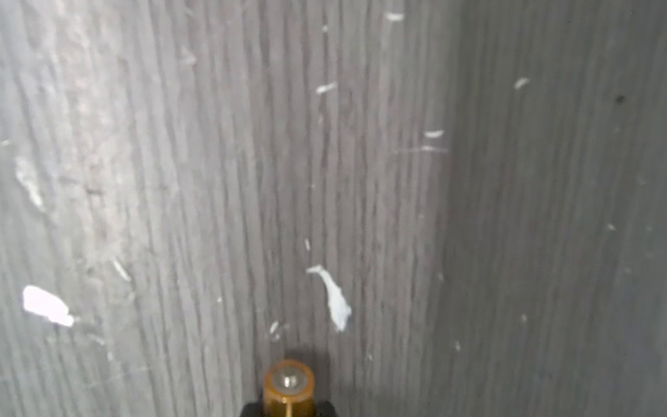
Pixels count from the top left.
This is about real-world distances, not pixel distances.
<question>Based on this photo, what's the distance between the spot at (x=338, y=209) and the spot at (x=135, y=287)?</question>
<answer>45 millimeters</answer>
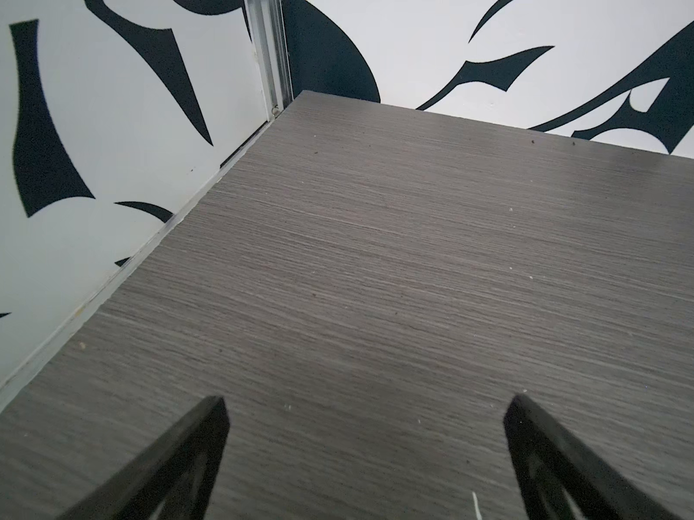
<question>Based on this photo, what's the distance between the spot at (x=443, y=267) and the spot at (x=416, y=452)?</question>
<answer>119 millimeters</answer>
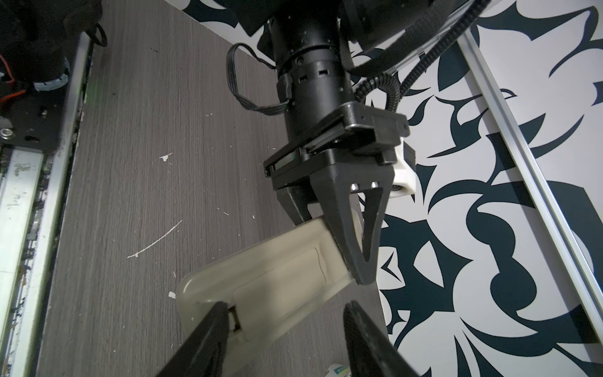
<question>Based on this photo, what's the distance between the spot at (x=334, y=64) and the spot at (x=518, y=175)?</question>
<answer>621 millimeters</answer>
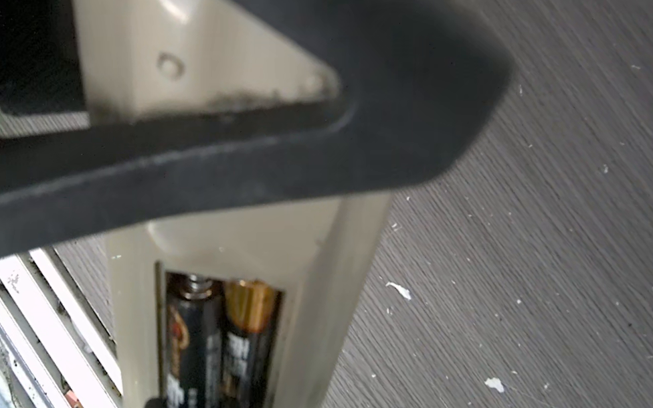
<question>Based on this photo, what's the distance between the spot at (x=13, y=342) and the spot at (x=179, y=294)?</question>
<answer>293 millimeters</answer>
